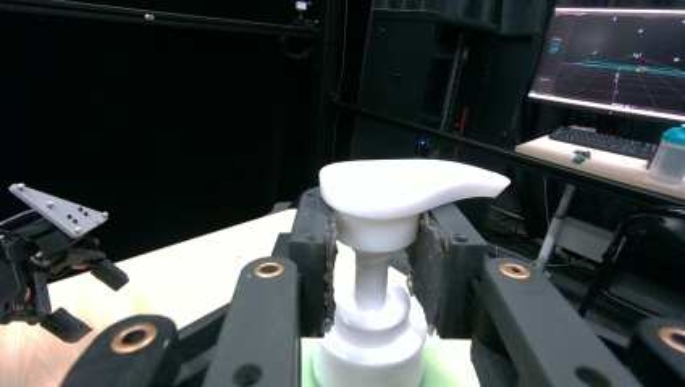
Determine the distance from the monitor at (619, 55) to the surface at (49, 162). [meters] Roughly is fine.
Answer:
1.95 meters
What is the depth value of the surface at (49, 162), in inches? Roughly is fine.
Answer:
42 inches
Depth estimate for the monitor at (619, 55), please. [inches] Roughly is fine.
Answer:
49 inches
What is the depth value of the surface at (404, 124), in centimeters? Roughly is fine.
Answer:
134 centimeters
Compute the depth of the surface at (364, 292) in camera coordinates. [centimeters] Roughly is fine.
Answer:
11 centimeters
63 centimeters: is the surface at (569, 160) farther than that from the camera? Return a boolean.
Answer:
True
